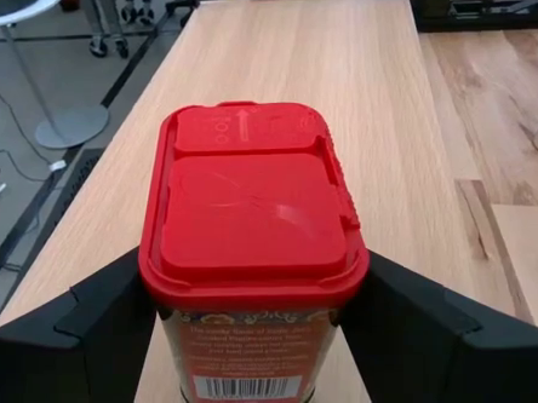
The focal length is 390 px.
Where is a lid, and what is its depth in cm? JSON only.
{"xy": [251, 246], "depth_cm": 7.9}
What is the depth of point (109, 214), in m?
0.210
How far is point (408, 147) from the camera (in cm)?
21.5
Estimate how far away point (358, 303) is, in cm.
8.7
